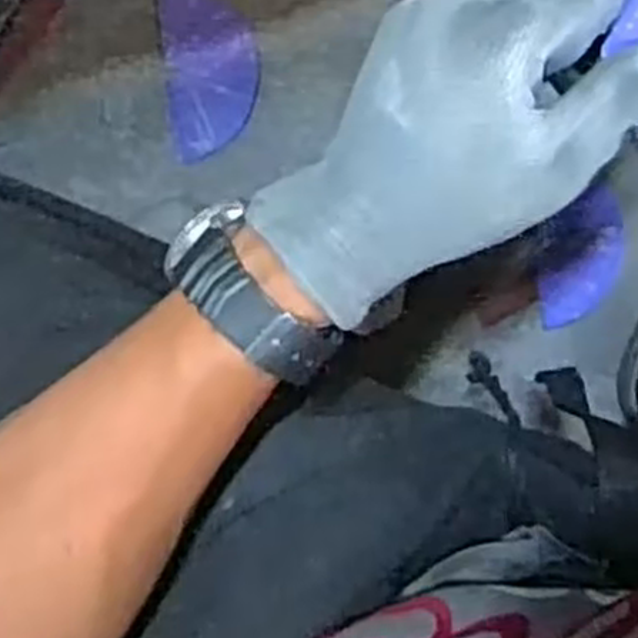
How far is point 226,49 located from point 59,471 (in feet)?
1.727

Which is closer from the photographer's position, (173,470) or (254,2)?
(173,470)

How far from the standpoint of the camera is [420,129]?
33.9 centimetres

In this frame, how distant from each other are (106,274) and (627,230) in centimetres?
50.9

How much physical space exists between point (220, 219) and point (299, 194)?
3.4 cm

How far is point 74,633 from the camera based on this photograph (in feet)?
1.240

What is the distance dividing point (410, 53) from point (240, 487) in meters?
0.205

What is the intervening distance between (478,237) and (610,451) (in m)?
0.197

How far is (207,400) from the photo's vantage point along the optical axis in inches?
14.64

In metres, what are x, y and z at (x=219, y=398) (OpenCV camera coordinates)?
(-0.034, 0.027, 0.372)

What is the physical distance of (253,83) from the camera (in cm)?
82.6

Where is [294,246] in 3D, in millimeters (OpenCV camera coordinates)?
(-8, -25, 357)

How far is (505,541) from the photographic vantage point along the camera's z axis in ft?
1.626

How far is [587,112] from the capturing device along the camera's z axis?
1.102ft

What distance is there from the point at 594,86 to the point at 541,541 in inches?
9.56

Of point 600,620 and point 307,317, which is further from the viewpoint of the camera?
point 600,620

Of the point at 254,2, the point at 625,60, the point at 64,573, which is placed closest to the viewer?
the point at 625,60

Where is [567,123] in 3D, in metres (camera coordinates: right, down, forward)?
(0.083, -0.065, 0.336)

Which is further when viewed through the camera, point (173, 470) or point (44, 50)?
point (44, 50)

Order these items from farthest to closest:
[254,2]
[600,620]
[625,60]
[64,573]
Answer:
[254,2] → [600,620] → [64,573] → [625,60]

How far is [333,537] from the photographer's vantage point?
487 millimetres

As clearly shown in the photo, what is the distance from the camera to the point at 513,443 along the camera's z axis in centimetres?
50.9

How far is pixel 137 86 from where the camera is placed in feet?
2.759
